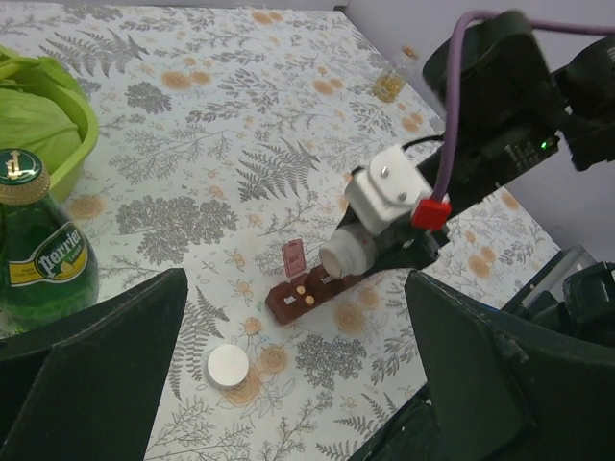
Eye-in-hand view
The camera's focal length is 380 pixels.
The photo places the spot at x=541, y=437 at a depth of 7 centimetres.
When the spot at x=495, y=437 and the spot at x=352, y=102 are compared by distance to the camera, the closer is the spot at x=495, y=437.
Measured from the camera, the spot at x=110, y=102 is 48 centimetres away.
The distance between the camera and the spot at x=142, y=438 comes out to 11 centimetres.
